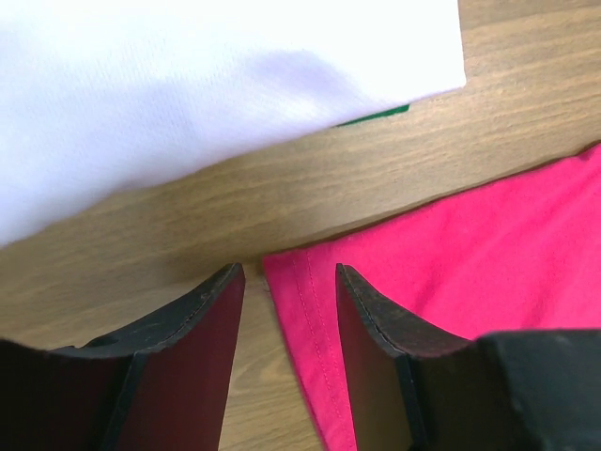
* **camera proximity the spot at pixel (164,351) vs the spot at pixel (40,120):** The spot at pixel (164,351).
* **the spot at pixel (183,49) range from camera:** 9.3 cm.
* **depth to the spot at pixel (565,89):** 19.0 cm.
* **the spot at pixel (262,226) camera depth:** 17.0 cm.
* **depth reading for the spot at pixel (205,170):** 15.8 cm.
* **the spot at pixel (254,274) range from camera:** 17.5 cm.
